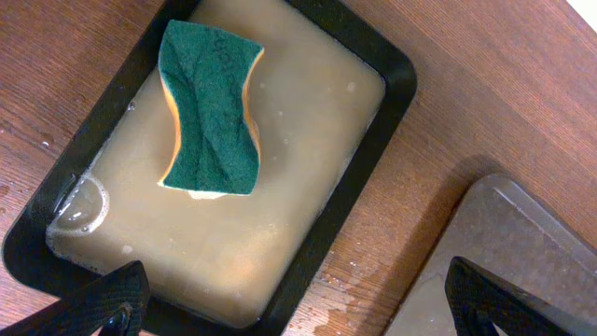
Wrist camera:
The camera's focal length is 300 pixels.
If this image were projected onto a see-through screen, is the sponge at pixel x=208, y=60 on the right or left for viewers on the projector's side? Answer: left
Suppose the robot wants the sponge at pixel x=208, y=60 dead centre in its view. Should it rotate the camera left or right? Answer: left
